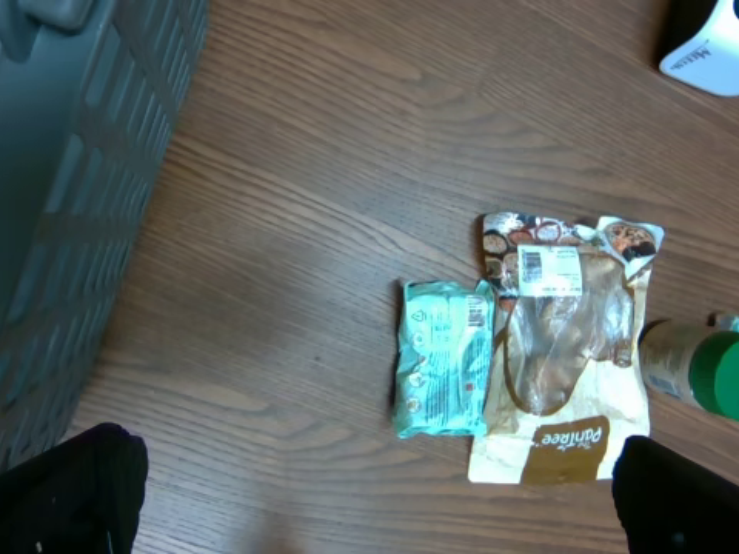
What's the z-distance of point column 196, row 343 from the camera? Round it.
37 cm
distance point column 310, row 451 and point column 196, row 343
Round it.
12 cm
Tell me how far into the scene point column 433, row 271 sits, measured from the camera. Round it.
40 cm
How far does the camera sit from point column 459, row 85? Round it.
40 cm
Report the depth value at point column 242, row 53. Round it.
37 cm
